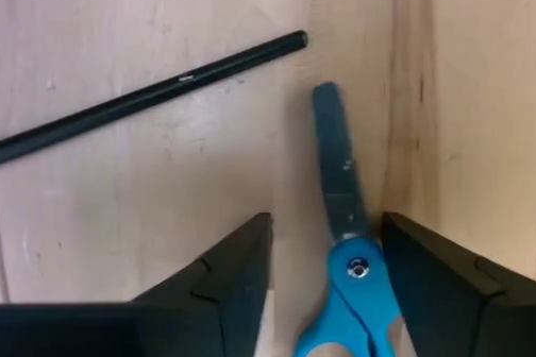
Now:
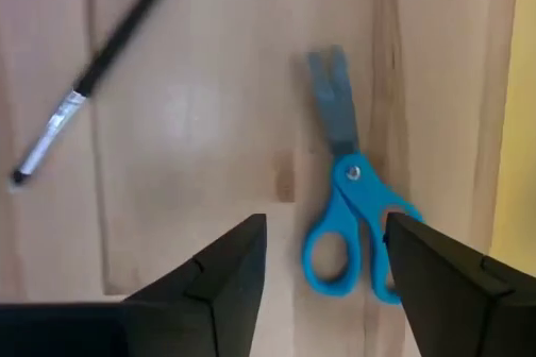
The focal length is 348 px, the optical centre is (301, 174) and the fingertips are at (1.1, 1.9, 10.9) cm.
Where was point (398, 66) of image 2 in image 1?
[429, 98]
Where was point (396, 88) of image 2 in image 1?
[425, 130]
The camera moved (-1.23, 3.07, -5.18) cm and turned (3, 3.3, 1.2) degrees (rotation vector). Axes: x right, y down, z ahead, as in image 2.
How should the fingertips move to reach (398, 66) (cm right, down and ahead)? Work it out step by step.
Match in image 1: (429, 98)
Lens distortion: small
Without the rotation = (429, 98) rotated by (-3, -3.3, -1.2) degrees = (404, 116)
Shift in y = 116 - 66 = 50 px
Pixels from centre = 116 - 174 = -58 px
Depth = (focal length * move down - pixels from centre * move ahead) / shift = (348 * 3.07 - (-58) * (-5.18)) / 50 = (1068.36 - 300.44) / 50 = 767.92 / 50 = 15.4 cm
Right of the camera = (x - centre x) * depth / focal length = (398 - 301) * 15.4 / 348 = 4.3 cm
Down from the camera = (y - centre y) * depth / focal length = (66 - 174) * 15.4 / 348 = -4.8 cm
Offset = (right, down, depth) - fingertips = (4.3, -4.8, 15.4) - (1.1, 1.9, 10.9) = (3.2, -6.7, 4.5) cm
Between the fingers? no
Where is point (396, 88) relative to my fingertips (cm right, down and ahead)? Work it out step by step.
Match in image 1: (425, 130)
Lens distortion: small
Without the rotation = (425, 130) rotated by (-3, -3.3, -1.2) degrees = (402, 147)
Shift in y = 147 - 88 = 59 px
Pixels from centre = 147 - 174 = -27 px
Depth = (focal length * move down - pixels from centre * move ahead) / shift = (348 * 3.07 - (-27) * (-5.18)) / 59 = (1068.36 - 139.86) / 59 = 928.5 / 59 = 15.7 cm
Right of the camera = (x - centre x) * depth / focal length = (396 - 301) * 15.7 / 348 = 4.3 cm
Down from the camera = (y - centre y) * depth / focal length = (88 - 174) * 15.7 / 348 = -3.9 cm
Offset = (right, down, depth) - fingertips = (4.3, -3.9, 15.7) - (1.1, 1.9, 10.9) = (3.2, -5.8, 4.8) cm
Between the fingers? no
